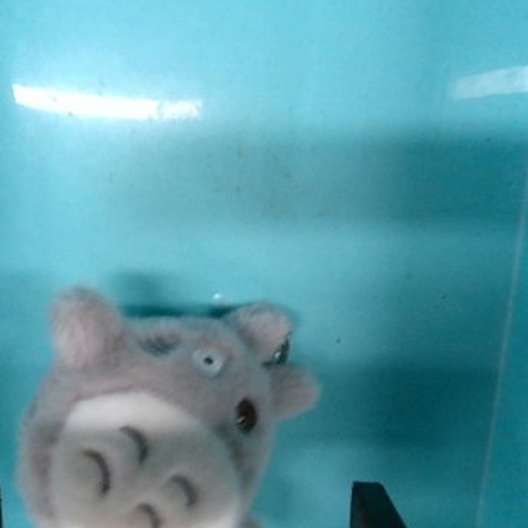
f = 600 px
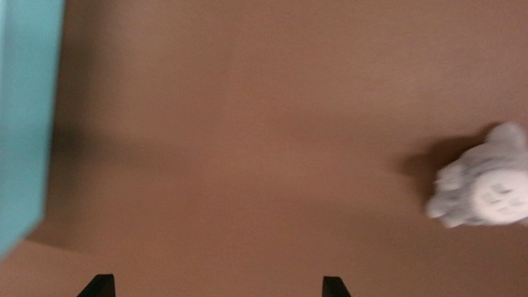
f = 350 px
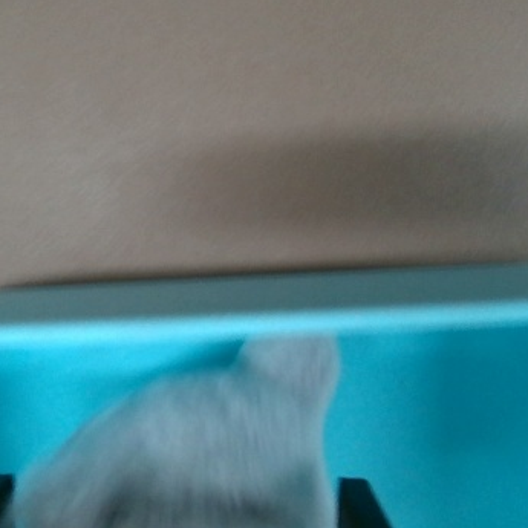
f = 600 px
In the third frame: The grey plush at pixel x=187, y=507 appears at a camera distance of 6.3 inches.
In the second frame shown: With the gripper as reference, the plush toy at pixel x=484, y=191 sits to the right.
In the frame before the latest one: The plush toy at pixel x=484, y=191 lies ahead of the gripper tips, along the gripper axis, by 6.1 inches.
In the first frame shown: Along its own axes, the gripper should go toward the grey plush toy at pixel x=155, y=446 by 0.2 inches left and 0.7 inches up.
